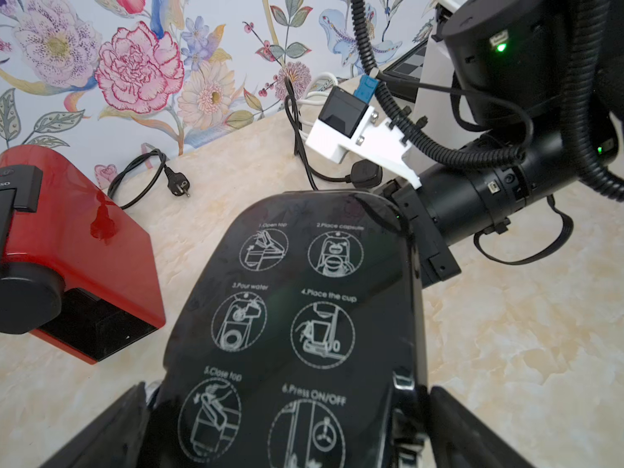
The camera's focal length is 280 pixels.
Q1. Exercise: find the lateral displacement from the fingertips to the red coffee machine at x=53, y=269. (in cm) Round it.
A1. 21 cm to the left

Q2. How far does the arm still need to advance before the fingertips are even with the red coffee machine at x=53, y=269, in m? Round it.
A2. 0.16 m

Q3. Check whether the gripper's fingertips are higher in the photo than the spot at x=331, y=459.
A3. yes

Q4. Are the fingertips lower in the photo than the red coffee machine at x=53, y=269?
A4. yes

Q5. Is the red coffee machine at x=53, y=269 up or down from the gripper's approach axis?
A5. down

